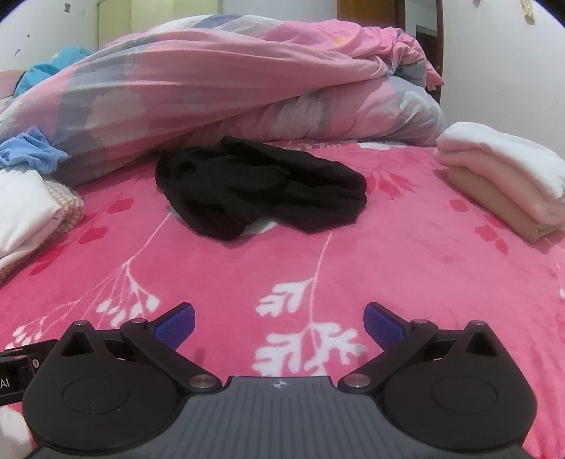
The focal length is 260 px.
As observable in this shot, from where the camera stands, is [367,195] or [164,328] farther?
[367,195]

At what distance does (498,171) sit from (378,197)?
8.63 inches

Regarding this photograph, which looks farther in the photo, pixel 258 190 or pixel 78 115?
pixel 78 115

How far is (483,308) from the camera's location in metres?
0.179

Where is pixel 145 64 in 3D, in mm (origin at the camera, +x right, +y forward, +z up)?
(-223, 319, 292)

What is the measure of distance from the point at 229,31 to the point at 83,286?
1.493ft

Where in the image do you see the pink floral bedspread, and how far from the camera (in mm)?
(388, 254), 243 mm

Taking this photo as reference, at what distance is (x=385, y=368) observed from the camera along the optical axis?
6.1 centimetres

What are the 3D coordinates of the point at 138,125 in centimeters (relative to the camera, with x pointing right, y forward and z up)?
(-25.3, 38.7, 20.4)

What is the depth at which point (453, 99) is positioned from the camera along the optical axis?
1305mm

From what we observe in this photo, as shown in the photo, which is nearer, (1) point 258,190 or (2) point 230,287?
(2) point 230,287

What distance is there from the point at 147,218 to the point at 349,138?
50.4 cm

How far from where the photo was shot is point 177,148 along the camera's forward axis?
1.688 feet

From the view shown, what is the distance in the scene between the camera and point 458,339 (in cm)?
6.8

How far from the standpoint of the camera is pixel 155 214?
0.317 meters

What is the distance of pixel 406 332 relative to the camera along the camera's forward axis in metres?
0.086

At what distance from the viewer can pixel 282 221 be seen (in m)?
0.288

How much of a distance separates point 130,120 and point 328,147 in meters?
0.414

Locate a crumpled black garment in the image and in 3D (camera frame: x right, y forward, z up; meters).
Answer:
[261, 187], at (-0.019, 0.269, 0.055)
